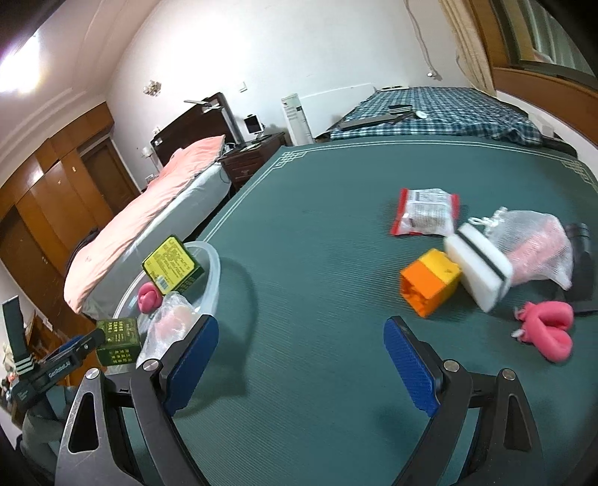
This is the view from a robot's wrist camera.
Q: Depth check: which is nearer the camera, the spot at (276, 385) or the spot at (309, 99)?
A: spot at (276, 385)
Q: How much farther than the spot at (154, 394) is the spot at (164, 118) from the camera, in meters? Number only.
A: 2.150
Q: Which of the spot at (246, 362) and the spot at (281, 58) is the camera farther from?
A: spot at (281, 58)
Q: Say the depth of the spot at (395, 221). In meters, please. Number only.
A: 0.231
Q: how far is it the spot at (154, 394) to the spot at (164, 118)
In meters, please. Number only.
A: 3.274
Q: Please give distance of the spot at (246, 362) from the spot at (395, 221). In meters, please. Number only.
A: 0.204
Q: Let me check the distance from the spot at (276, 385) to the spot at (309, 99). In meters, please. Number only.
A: 1.830
